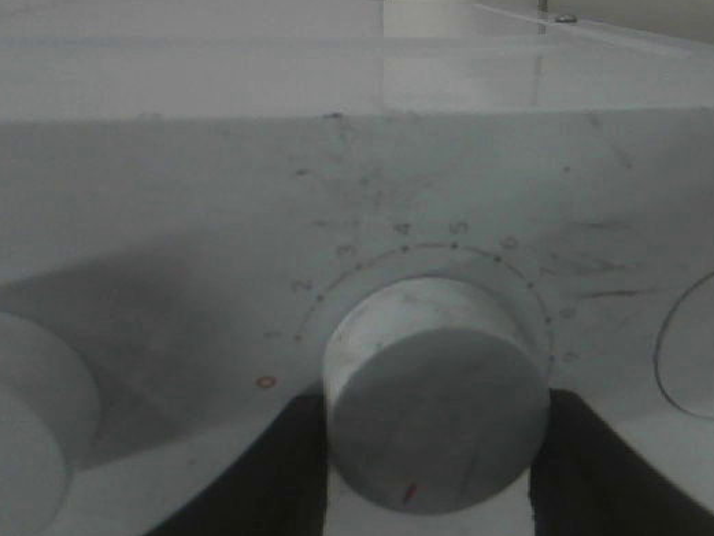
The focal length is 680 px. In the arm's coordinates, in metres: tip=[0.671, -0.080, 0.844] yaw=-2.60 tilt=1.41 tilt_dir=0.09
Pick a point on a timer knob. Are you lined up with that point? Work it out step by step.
Timer knob: at (435, 373)
Spot straight below the gripper: (428, 441)
Error right in the image ≈ 0.016 m
Error up in the image ≈ 0.013 m
Image right, in the arm's axes = (cos(yaw), sin(yaw)) = (cos(-2.60), sin(-2.60)) = (-0.857, -0.516)
Image up, in the arm's axes = (-sin(yaw), cos(yaw)) = (0.516, -0.857)
Move = error right × image right + error up × image up = 0.016 × (-0.857, -0.516) + 0.013 × (0.516, -0.857) = (-0.007, -0.019) m
New position = tip + move = (0.671, -0.080) + (-0.007, -0.019) = (0.664, -0.099) m
Distance to move = √((-0.007)² + (-0.019)²) = 0.02025 m
Lined up (within 0.02 m)? 0.02025 ≥ 0.02, so no
